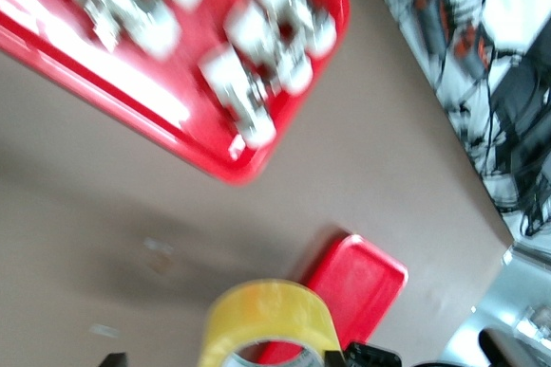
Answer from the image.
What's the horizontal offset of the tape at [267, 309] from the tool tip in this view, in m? Right: 0.024 metres.
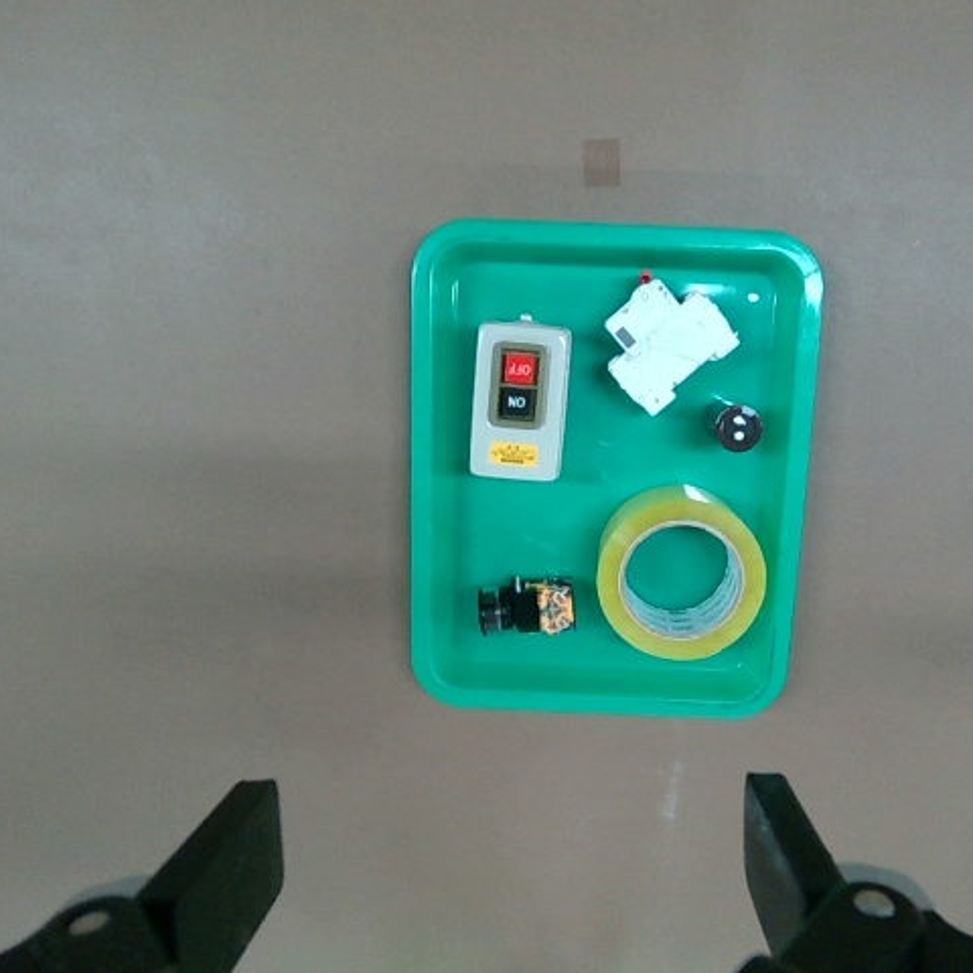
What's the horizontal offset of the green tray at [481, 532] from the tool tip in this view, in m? Left: 0.051 metres.
